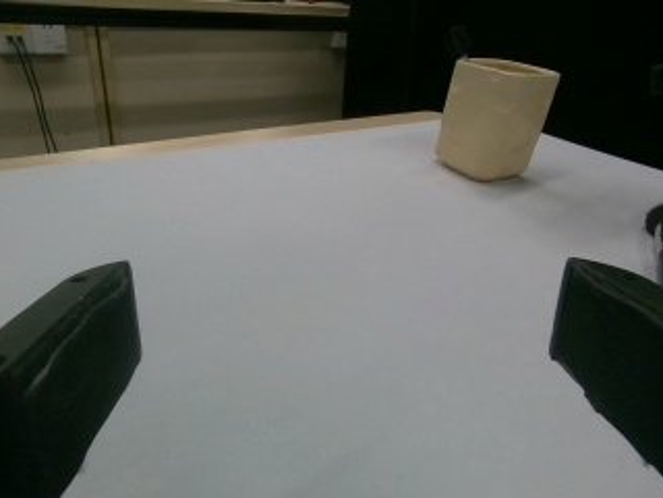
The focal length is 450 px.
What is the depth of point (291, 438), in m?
0.191
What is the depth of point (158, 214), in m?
0.349
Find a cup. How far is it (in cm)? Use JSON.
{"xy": [500, 96], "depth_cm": 42.0}
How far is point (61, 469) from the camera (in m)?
0.065
